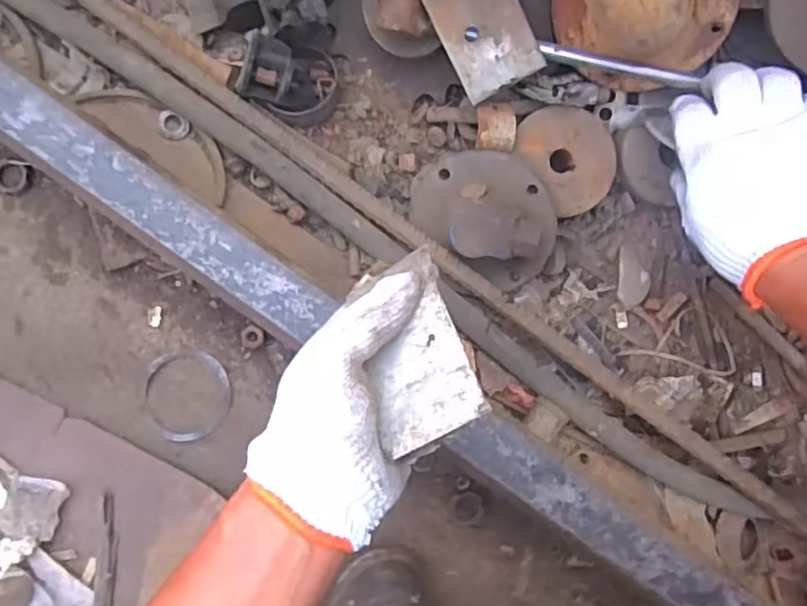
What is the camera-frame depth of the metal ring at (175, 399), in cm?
49.7
